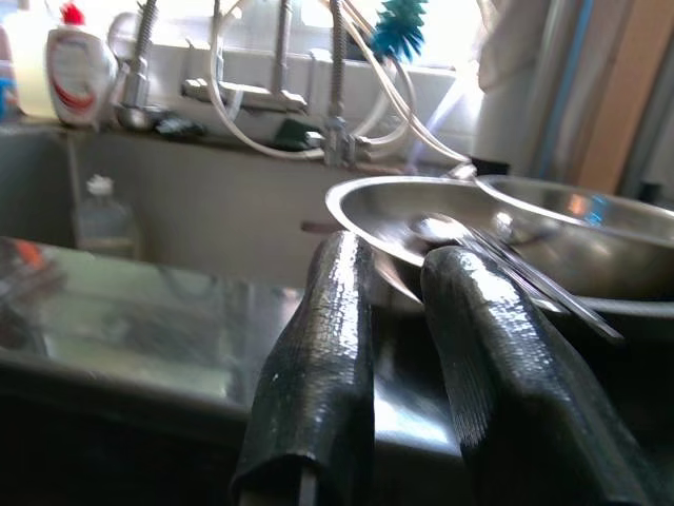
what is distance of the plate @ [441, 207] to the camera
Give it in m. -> 0.297 meters
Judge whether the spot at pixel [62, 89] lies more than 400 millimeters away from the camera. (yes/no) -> yes
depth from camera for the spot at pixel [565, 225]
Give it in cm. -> 19.8 centimeters
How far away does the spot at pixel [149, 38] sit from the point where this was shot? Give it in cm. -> 44.8 centimeters
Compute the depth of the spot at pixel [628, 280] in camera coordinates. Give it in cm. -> 19.3 centimeters
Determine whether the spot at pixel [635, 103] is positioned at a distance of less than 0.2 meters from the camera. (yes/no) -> no
